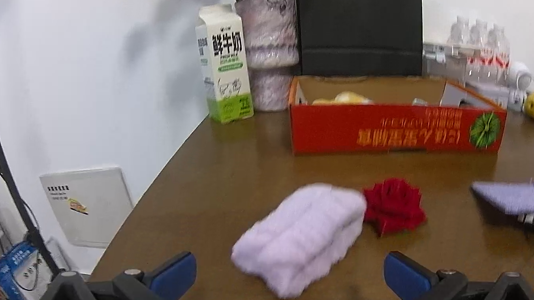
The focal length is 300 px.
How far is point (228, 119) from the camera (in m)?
0.556
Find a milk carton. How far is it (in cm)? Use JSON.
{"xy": [220, 33], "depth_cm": 47.9}
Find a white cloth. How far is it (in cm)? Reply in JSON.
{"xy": [295, 246], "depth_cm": 18.7}
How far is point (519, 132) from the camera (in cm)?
46.0
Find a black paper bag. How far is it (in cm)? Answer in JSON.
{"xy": [358, 11], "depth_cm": 50.4}
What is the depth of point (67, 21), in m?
0.569
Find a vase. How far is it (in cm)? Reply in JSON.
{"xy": [268, 19], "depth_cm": 50.0}
